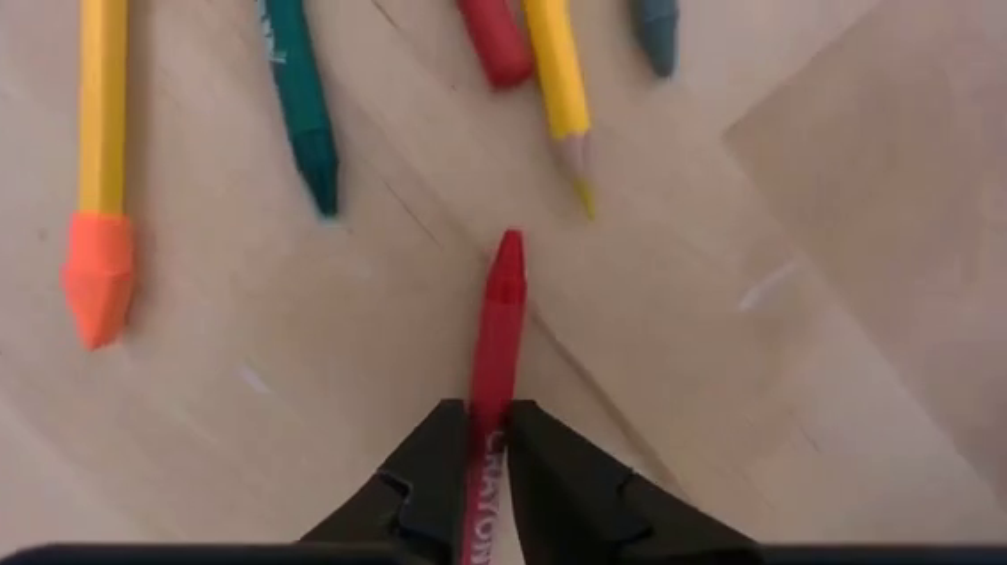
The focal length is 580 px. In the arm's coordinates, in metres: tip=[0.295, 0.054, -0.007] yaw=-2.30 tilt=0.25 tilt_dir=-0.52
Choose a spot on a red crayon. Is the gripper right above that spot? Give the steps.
Red crayon: at (492, 382)
Spot straight below the gripper: (494, 417)
Error right in the image ≈ -0.001 m
Error up in the image ≈ 0.009 m
Image right, in the arm's axes = (cos(yaw), sin(yaw)) = (cos(-2.30), sin(-2.30)) = (-0.666, -0.746)
Image up, in the arm's axes = (-sin(yaw), cos(yaw)) = (0.746, -0.666)
Move = error right · image right + error up · image up = -0.001 · (-0.666, -0.746) + 0.009 · (0.746, -0.666) = (0.007, -0.005) m
Goal = tip + move = (0.295, 0.054) + (0.007, -0.005) = (0.302, 0.049) m
Length of the move = √(0.007² + (-0.005)²) = 0.009 m
Lined up (within 0.02 m)? 0.009 < 0.02, so yes
